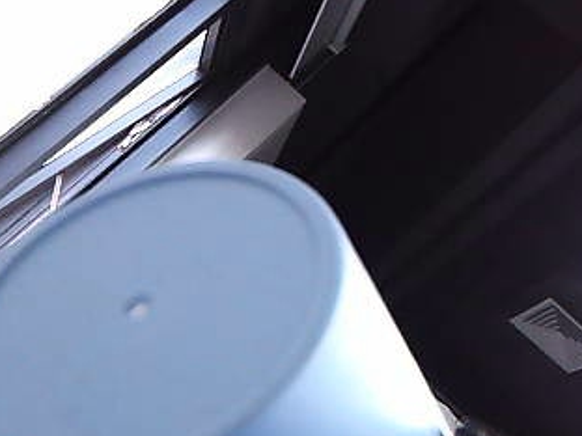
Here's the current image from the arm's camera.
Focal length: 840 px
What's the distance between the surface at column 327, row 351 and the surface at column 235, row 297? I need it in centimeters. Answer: About 1.4 cm apart.
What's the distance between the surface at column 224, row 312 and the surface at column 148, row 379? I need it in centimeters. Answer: About 1.3 cm apart.
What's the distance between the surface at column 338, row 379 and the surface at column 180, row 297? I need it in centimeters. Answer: About 2.3 cm apart.
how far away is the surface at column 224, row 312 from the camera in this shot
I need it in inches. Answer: Approximately 4.1 in.
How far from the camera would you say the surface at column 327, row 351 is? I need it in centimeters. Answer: Depth: 9.9 cm.
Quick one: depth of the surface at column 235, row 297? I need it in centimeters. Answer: I'd say 10.5 cm.
